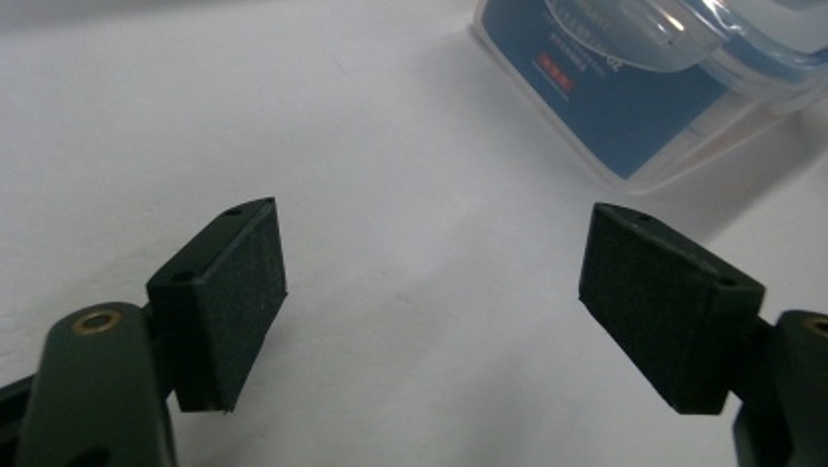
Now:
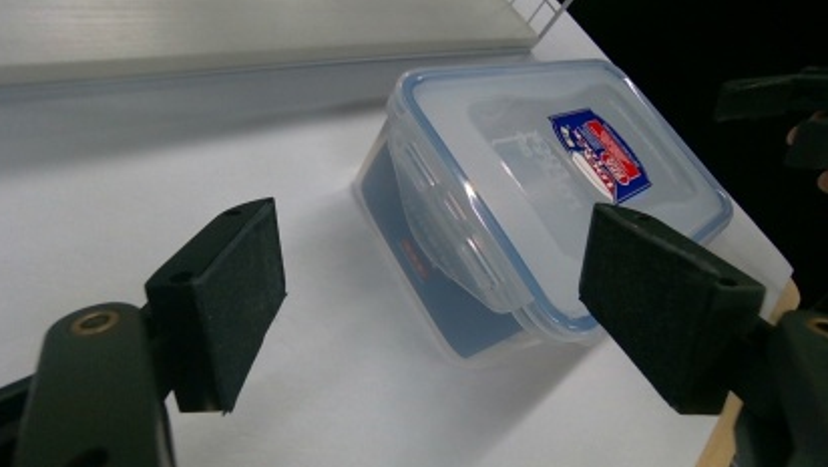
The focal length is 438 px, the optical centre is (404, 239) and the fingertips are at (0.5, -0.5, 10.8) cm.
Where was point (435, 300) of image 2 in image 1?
[584, 114]
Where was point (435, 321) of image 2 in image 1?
[584, 142]
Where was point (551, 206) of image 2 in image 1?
out of view
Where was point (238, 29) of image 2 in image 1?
out of view
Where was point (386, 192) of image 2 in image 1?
[518, 3]
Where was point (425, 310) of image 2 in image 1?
[570, 135]
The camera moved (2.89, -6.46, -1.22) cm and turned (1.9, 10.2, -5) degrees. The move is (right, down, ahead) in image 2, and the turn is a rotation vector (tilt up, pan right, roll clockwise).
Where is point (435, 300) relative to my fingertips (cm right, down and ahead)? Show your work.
Same point in image 1: (584, 114)
Lens distortion: small
Without the rotation = (584, 114) rotated by (-1.9, -10.2, 5) degrees = (506, 148)
Parallax in y = 148 - 300 = -152 px
Pixels from centre = 148 - 239 = -91 px
Depth = (focal length * move down - pixels from centre * move ahead) / parallax = (438 * (-6.46) - (-91) * (-1.22)) / (-152) = (-2829.48 - 111.02) / (-152) = -2940.5 / (-152) = 19.3 cm
Right of the camera = (x - centre x) * depth / focal length = (435 - 404) * 19.3 / 438 = 1.4 cm
Down from the camera = (y - centre y) * depth / focal length = (300 - 239) * 19.3 / 438 = 2.7 cm
Offset = (right, down, depth) - fingertips = (1.4, 2.7, 19.3) - (0.5, -0.5, 10.8) = (0.9, 3.2, 8.5) cm
Between the fingers? no
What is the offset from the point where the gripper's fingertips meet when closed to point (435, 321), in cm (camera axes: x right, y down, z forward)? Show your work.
Same point in image 1: (584, 142)
Lens distortion: small
Without the rotation = (584, 142) rotated by (-1.9, -10.2, 5) degrees = (504, 174)
Parallax in y = 174 - 321 = -147 px
Pixels from centre = 174 - 239 = -65 px
Depth = (focal length * move down - pixels from centre * move ahead) / parallax = (438 * (-6.46) - (-65) * (-1.22)) / (-147) = (-2829.48 - 79.3) / (-147) = -2908.78 / (-147) = 19.8 cm
Right of the camera = (x - centre x) * depth / focal length = (435 - 404) * 19.8 / 438 = 1.4 cm
Down from the camera = (y - centre y) * depth / focal length = (321 - 239) * 19.8 / 438 = 3.7 cm
Offset = (right, down, depth) - fingertips = (1.4, 3.7, 19.8) - (0.5, -0.5, 10.8) = (0.9, 4.2, 9.0) cm
Between the fingers? no
